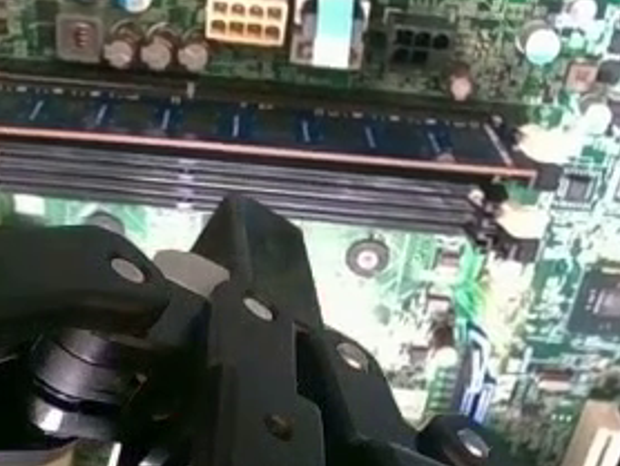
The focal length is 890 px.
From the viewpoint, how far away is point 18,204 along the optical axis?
242 millimetres

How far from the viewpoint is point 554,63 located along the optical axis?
0.741 ft

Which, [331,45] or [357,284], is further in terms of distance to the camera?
[357,284]

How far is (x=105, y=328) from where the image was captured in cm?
10.7

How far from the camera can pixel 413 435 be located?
0.115 metres

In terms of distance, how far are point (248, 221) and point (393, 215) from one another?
9.2 cm

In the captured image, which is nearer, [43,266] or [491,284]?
[43,266]

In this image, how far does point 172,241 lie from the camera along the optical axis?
0.816ft

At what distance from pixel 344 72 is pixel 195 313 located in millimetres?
118

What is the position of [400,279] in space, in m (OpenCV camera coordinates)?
(0.025, 0.014, 0.256)

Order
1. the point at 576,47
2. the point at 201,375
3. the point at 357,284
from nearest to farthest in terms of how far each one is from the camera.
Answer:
the point at 201,375 → the point at 576,47 → the point at 357,284

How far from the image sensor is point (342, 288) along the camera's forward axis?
25.7 cm

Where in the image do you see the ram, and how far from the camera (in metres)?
[226,132], 0.201 metres

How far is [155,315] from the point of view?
115 mm

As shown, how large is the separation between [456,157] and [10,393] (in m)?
0.128

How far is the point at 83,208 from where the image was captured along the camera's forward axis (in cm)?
23.7

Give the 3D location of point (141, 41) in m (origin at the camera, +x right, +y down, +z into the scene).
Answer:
(-0.041, -0.046, 0.212)

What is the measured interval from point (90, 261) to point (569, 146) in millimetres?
160
